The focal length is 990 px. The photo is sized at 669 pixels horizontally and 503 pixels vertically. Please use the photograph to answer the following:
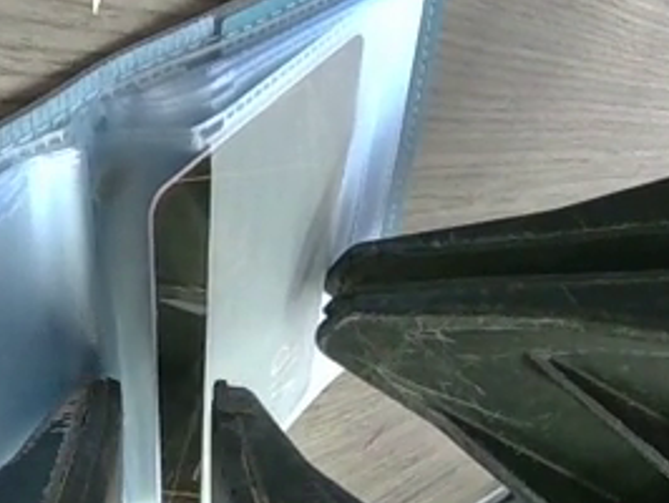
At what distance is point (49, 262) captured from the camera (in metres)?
0.125

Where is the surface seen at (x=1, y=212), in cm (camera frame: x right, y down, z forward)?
(-4.0, -0.5, 11.5)

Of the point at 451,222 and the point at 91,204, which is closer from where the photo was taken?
the point at 91,204

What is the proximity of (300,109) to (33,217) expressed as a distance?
0.157 ft

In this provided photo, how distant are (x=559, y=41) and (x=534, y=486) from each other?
0.123m

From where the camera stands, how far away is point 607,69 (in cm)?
30.2

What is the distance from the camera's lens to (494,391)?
0.178 metres

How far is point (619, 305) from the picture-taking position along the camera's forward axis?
6.40 inches

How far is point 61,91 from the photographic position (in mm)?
119

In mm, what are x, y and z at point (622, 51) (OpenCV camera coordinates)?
(83, -58, 306)

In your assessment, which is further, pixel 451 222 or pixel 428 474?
pixel 428 474

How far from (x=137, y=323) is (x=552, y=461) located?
0.287ft

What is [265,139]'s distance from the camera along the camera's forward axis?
0.144 meters

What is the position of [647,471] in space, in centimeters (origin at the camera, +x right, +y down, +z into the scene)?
(5.5, 3.9, 18.5)

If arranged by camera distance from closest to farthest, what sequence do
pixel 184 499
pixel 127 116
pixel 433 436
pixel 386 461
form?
pixel 127 116, pixel 184 499, pixel 386 461, pixel 433 436

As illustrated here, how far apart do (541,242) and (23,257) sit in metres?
0.093

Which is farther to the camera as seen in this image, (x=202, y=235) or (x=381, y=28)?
(x=381, y=28)

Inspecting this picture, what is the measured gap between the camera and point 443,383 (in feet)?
0.585

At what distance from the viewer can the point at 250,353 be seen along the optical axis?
0.560 ft

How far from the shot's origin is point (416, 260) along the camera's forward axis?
0.181m

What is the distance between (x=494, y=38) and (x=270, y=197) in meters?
0.093

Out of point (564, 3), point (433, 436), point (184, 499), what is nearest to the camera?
point (184, 499)
